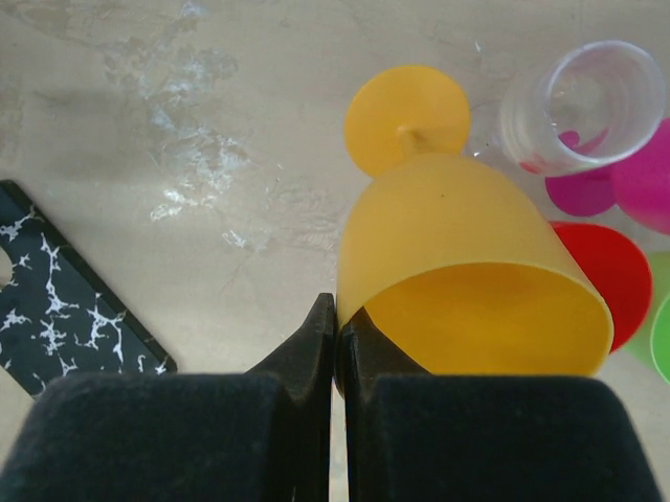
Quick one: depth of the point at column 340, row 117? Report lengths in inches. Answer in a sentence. That's 14.9 inches.
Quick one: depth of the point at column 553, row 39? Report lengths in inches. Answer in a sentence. That's 14.1 inches.
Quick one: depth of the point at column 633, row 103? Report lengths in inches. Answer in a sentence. That's 8.1 inches.
